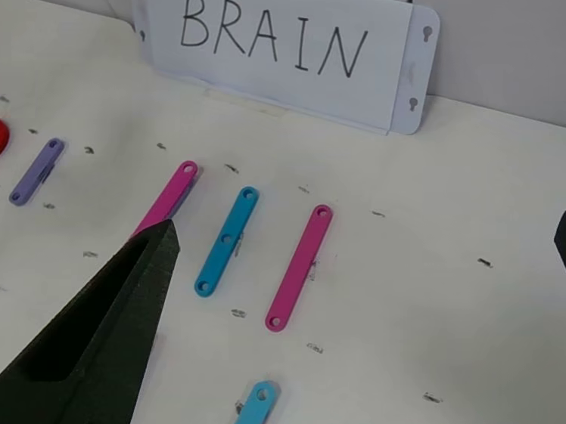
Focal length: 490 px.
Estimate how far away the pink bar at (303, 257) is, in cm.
46.1
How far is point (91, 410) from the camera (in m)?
0.089
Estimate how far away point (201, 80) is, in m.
0.563
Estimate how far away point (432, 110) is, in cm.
50.9
